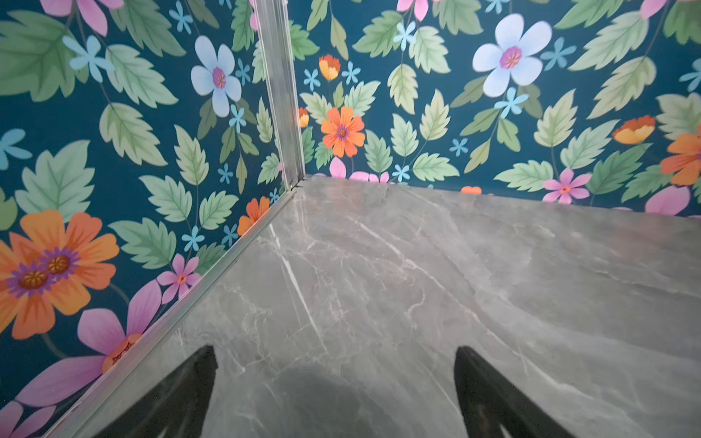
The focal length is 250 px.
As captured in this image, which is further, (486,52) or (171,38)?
(486,52)

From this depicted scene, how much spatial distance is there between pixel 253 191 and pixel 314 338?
292 mm

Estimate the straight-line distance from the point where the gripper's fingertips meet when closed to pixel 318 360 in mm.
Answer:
130

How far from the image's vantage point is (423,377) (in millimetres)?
193

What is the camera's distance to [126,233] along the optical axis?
0.261 meters

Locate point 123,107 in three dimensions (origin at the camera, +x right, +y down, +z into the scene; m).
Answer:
(-0.216, -0.107, 0.245)

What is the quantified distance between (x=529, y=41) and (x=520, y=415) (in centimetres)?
42.7

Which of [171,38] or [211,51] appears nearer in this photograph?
[171,38]

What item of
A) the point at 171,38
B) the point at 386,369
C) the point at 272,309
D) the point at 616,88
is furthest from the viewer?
the point at 616,88

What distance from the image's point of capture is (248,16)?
0.374 meters

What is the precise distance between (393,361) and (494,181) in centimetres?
35.1

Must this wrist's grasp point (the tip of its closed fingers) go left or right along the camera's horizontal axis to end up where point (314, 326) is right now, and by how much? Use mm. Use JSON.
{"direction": "left", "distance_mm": 23}

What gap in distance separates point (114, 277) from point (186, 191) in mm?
118

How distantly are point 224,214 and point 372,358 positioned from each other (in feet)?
0.964

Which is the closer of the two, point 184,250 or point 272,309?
point 272,309

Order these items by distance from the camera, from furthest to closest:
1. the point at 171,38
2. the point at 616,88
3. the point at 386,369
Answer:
1. the point at 616,88
2. the point at 171,38
3. the point at 386,369

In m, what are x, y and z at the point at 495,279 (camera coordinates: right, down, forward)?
(0.172, 0.061, 0.267)

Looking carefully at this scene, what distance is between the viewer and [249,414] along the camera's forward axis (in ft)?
0.588

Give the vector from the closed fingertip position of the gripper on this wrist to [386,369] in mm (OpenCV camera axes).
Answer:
(39, 64, 104)

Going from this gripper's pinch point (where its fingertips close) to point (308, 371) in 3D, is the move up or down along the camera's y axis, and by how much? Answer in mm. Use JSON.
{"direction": "down", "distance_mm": 66}

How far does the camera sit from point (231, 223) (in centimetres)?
39.4

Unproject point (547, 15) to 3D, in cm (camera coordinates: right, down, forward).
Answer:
(26.2, -24.1, 30.5)

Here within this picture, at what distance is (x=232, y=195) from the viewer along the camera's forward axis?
1.285 ft

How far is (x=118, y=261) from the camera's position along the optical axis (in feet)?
0.841

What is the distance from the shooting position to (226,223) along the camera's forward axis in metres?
0.384

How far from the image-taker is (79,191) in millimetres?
222

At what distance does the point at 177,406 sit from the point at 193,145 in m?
0.329
